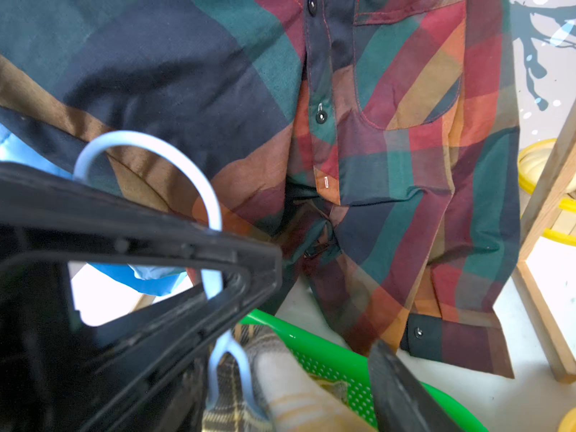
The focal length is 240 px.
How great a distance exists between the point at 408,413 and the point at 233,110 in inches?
8.12

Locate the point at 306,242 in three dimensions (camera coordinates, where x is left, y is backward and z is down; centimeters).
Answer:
(-2.6, -33.6, 3.4)

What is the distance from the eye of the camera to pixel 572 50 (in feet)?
1.250

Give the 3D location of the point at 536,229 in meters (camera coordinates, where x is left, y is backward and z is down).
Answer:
(-0.285, -0.277, 0.014)

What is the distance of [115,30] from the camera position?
5.83 inches

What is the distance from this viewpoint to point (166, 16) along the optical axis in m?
0.158

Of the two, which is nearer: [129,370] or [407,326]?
[129,370]

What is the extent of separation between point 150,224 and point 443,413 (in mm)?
85

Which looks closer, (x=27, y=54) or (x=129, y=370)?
(x=129, y=370)

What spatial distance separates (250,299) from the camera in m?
0.080

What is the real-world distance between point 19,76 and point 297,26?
18.7 centimetres

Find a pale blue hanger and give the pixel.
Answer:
(151,149)

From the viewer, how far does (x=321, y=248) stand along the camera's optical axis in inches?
15.38

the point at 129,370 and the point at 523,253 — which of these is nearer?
the point at 129,370

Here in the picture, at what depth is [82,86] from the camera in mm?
163

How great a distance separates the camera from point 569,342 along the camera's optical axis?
266mm

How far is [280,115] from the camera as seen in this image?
21.8 cm

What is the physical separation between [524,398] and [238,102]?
0.386 m
